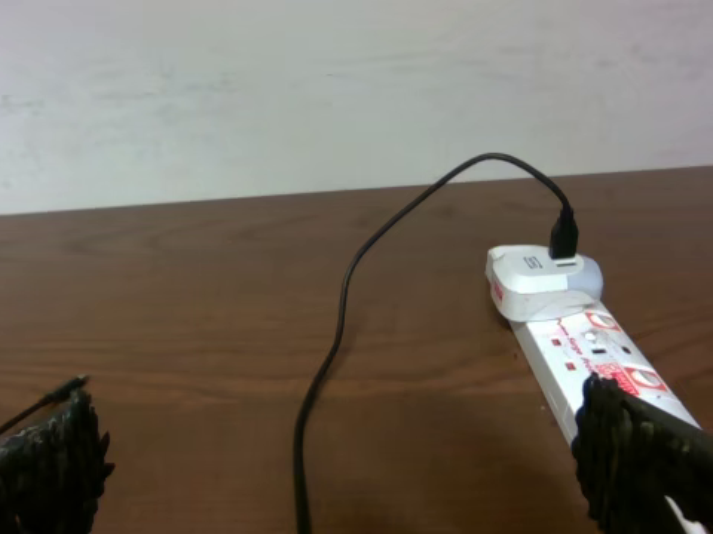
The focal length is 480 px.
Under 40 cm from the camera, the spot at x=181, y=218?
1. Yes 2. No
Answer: 2
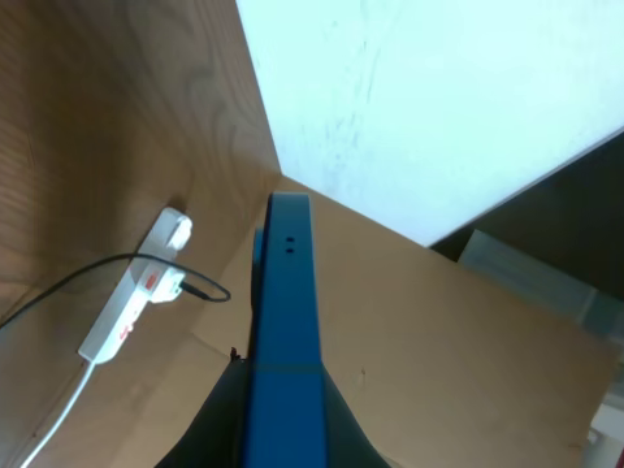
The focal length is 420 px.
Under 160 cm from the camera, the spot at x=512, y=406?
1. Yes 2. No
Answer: 1
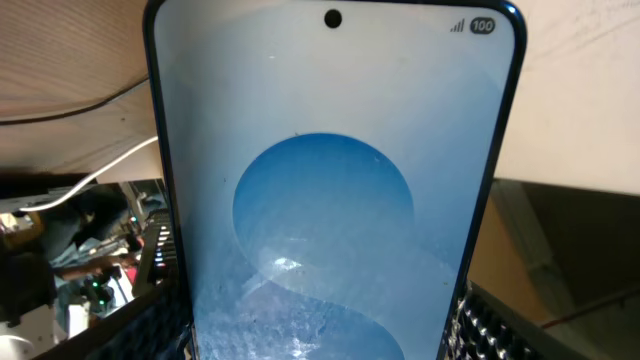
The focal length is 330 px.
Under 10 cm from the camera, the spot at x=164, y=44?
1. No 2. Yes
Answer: 2
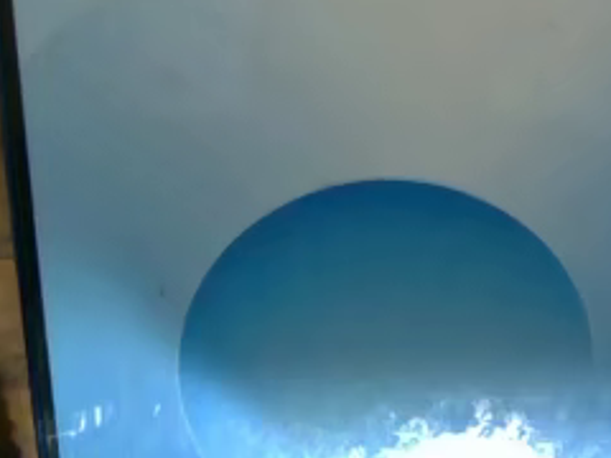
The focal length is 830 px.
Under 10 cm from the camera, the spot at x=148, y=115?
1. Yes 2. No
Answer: 1
